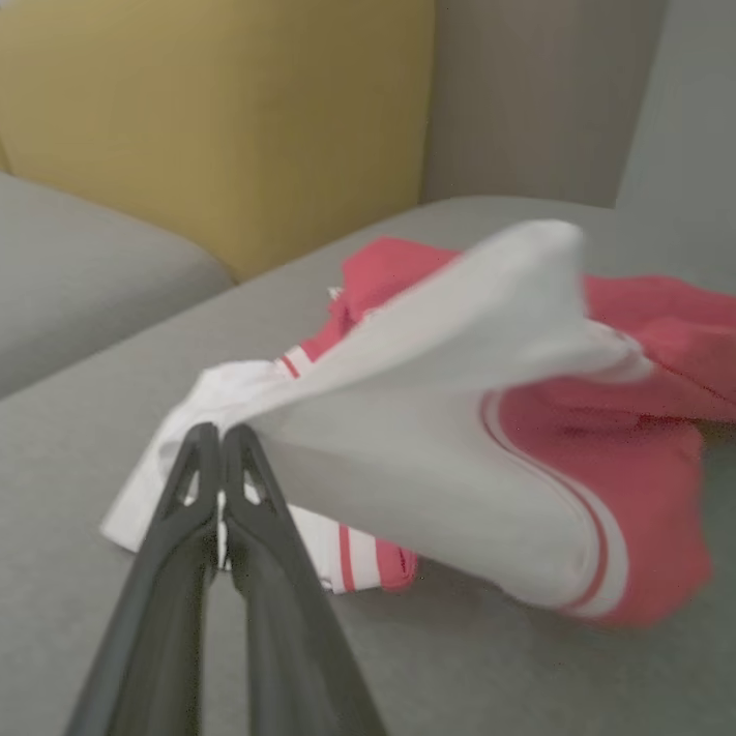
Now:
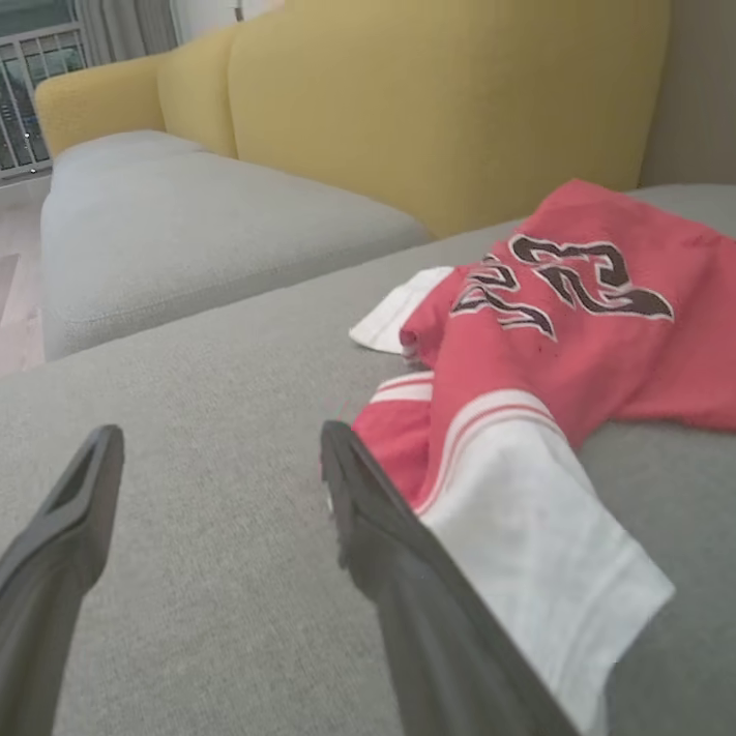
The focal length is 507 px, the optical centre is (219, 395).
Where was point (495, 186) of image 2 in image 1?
[284, 212]
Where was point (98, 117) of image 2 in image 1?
out of view
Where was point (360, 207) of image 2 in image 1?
[141, 241]
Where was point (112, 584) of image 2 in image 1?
out of view
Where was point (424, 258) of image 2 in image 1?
[212, 334]
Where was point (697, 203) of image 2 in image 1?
[490, 230]
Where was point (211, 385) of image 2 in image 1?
out of view
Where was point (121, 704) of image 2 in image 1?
out of view
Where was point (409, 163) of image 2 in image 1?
[189, 185]
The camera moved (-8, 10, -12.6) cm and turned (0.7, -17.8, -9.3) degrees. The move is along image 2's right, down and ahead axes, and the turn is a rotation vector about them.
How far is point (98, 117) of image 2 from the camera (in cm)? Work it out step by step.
Same point in image 1: out of view, so can't triangulate
Estimated depth: about 259.3 cm
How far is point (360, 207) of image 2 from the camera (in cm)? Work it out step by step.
Same point in image 1: (141, 241)
Lens distortion: small
With the camera's turn undone = (141, 241) rotated by (-0.7, 17.8, 9.3) degrees = (325, 249)
Shift in y = 249 - 207 = 42 px
Pixels from centre = 249 - 395 = -146 px
Depth = (focal length * move down - pixels from centre * move ahead) / shift = (507 * 10 - (-146) * (-12.6)) / 42 = (5070 - 1839.6) / 42 = 3230.4 / 42 = 76.9 cm
